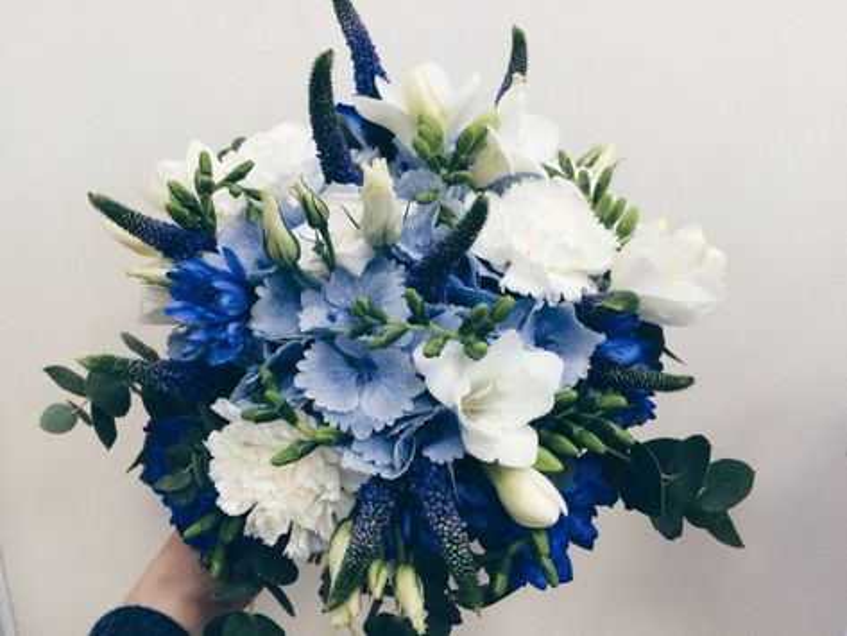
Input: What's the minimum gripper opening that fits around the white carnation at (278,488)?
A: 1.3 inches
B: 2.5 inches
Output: B
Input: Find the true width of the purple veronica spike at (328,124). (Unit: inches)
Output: 0.5 inches
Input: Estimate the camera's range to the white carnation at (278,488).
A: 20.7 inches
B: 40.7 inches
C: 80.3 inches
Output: A
